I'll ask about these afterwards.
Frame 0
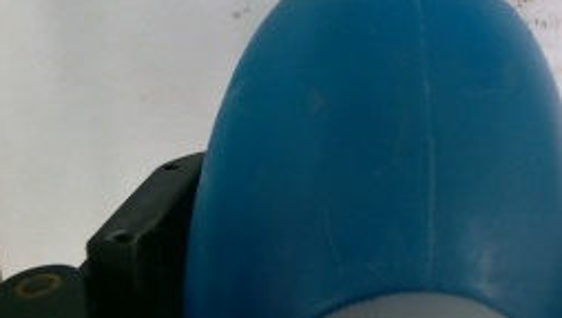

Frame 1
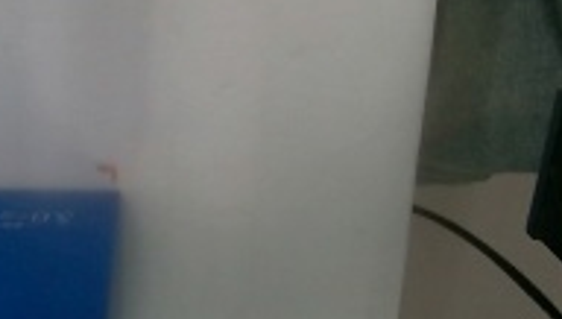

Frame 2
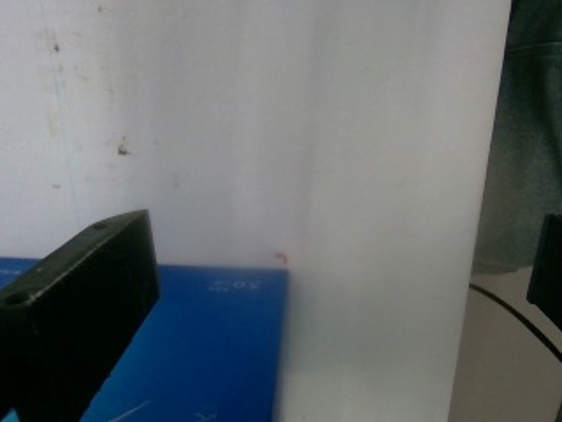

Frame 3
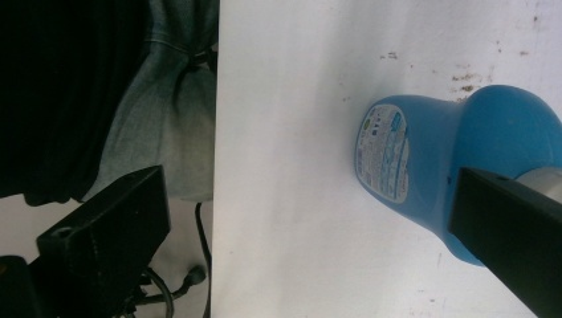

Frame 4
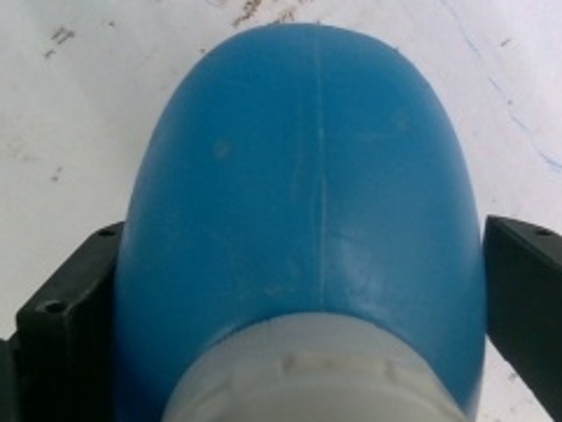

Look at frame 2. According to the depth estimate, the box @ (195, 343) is 0.20 meters from the camera.
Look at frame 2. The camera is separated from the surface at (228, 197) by 0.28 meters.
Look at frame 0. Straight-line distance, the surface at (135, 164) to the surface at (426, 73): 0.18 meters.
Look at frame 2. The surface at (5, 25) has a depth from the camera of 0.26 meters.
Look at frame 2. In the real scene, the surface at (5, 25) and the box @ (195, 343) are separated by 0.24 meters, point to point.
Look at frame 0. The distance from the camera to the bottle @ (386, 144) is 0.07 meters.
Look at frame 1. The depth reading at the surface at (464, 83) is 0.41 meters.
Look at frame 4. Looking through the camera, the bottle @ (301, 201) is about 0.07 meters away.
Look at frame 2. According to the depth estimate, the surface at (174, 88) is 0.26 meters from the camera.
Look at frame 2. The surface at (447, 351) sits 0.31 meters from the camera.
